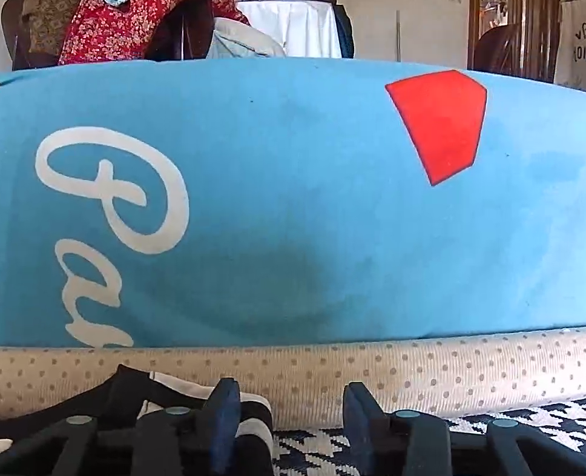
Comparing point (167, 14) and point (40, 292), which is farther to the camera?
point (167, 14)

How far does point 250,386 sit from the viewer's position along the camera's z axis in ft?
0.647

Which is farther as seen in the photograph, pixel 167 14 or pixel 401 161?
pixel 167 14

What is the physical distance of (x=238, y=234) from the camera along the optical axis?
21.4 cm

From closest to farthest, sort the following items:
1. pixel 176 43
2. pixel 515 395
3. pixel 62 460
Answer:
pixel 62 460
pixel 515 395
pixel 176 43

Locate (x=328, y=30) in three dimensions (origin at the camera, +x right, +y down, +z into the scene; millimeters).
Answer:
(116, -689, 1383)

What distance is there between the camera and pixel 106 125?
0.210 meters

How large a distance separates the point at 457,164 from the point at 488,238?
4.2cm

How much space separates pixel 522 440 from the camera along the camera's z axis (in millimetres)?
73

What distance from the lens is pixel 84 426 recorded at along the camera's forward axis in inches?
3.04

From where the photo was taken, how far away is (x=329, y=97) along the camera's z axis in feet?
0.714

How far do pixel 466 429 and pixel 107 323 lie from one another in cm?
19.0

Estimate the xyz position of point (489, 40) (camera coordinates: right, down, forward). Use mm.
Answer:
(887, -923, 1787)

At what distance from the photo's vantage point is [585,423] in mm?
193

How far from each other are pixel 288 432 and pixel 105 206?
0.142 m

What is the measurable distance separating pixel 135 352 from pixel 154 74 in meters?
0.143

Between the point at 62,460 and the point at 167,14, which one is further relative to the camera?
the point at 167,14

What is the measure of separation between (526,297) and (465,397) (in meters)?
0.068

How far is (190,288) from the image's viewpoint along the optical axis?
214 mm

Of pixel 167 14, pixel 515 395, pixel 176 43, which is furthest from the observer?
pixel 176 43

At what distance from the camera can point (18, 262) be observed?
0.207 metres

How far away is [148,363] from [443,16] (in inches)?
153.35

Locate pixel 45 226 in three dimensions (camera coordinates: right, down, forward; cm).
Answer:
(-12.6, -0.9, 20.7)
